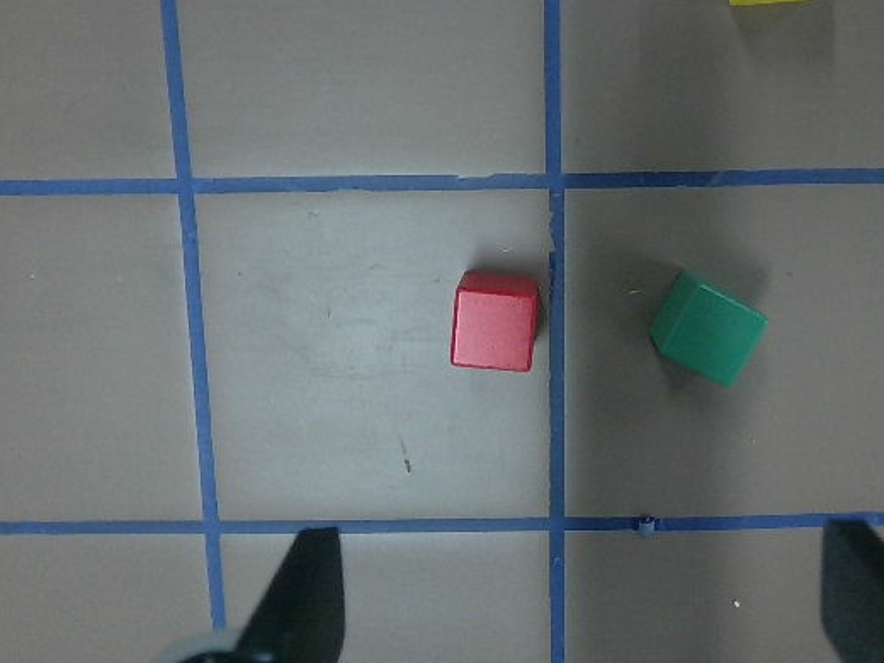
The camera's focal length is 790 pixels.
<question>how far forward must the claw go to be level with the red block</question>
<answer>31.0 cm.</answer>
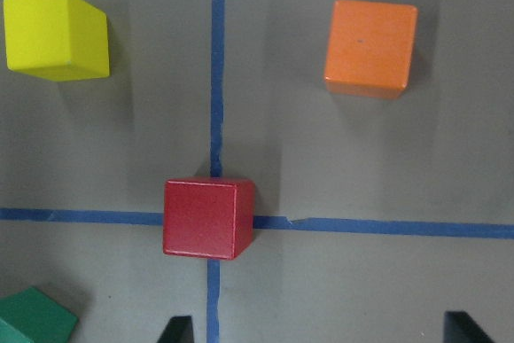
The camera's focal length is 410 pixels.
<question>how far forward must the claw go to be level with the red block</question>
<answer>10.7 cm.</answer>
